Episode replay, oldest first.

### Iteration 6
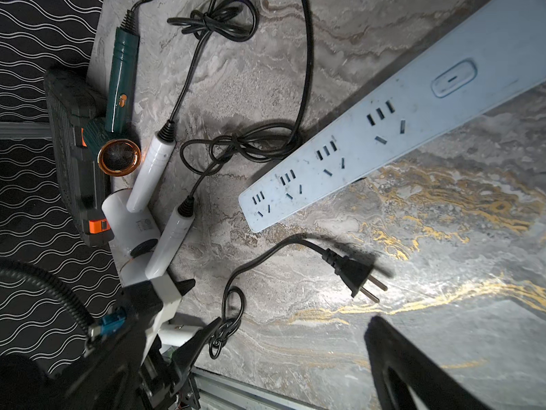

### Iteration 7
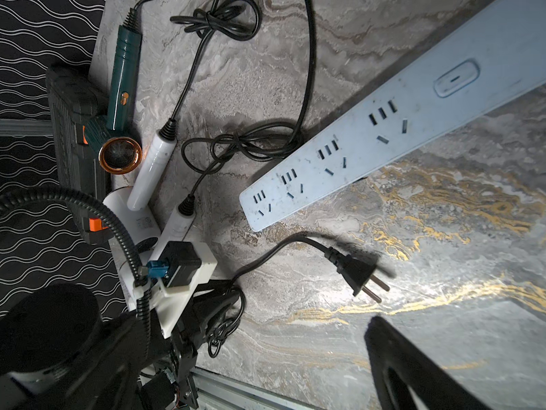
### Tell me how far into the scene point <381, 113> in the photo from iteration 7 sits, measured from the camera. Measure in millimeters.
roughly 153 millimeters

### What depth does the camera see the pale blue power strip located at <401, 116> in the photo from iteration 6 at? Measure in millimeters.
roughly 146 millimeters

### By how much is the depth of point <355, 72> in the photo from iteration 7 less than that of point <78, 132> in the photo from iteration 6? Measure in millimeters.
273 millimeters

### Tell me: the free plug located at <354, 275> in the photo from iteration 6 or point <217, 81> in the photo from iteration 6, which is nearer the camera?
the free plug located at <354, 275> in the photo from iteration 6

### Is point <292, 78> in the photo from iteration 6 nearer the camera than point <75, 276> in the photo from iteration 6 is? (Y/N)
Y

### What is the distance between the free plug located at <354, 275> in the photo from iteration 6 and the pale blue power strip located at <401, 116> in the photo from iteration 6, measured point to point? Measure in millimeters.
roughly 122 millimeters

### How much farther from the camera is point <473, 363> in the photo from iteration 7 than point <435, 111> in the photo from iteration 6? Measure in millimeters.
38 millimeters

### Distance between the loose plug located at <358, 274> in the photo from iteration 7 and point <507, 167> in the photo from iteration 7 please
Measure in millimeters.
roughly 116 millimeters

